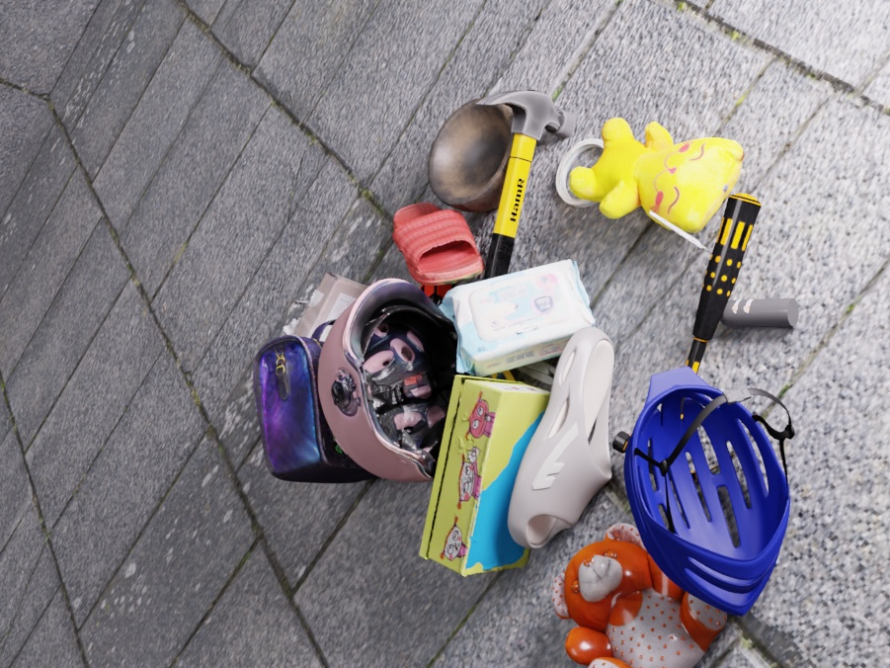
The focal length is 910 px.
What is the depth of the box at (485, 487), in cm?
107.6
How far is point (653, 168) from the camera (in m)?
1.027
